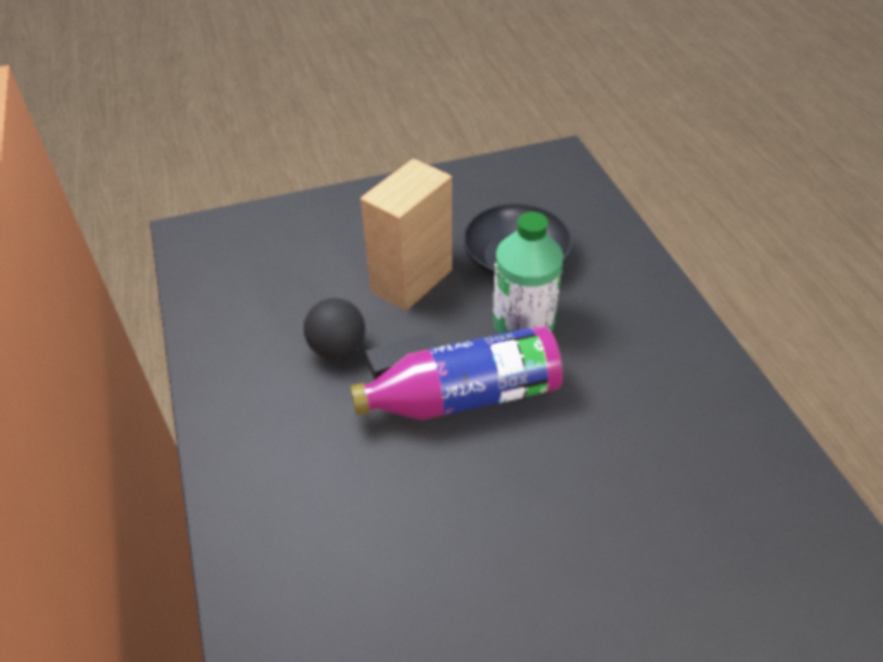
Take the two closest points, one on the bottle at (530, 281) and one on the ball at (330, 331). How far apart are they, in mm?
145
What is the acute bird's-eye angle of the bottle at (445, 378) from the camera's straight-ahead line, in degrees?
75
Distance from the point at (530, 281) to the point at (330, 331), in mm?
213
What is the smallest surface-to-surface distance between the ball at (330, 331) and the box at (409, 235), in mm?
57
